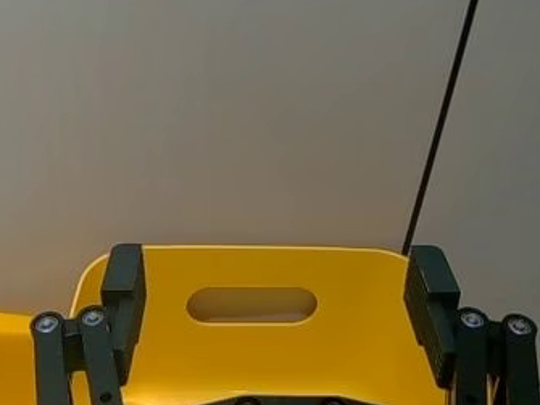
Q1. Point column 442, row 310 is how far from point column 281, row 389 (centimetres)?
A1. 30.0 centimeters

Q2. Point column 413, row 62 is how far from point column 284, row 284 (centimetres)?
A2. 15.5 centimeters

Q3. Point column 402, row 376 is how far from point column 8, row 60 (centimetres)?
A3. 29.2 centimeters

